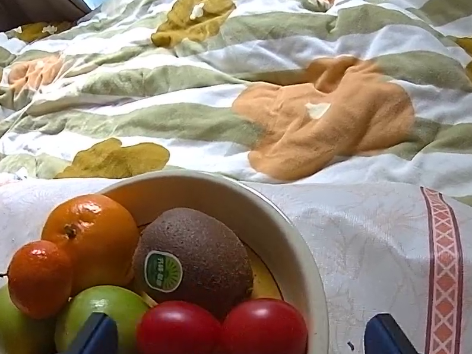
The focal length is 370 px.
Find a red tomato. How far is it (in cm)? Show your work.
Position in the image: (266, 332)
Edge pixels: (222, 336), (307, 336)
Span in the image = 307 - 222 = 85 px
Actual span ~ 3.3 cm
Distance = focal length * actual span / span in the image = 370 * 3.3 / 85 = 14.4 cm
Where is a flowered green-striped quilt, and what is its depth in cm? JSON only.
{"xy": [398, 67], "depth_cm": 48.0}
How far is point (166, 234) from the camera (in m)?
0.17
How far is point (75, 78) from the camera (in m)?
0.86
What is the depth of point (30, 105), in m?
0.83
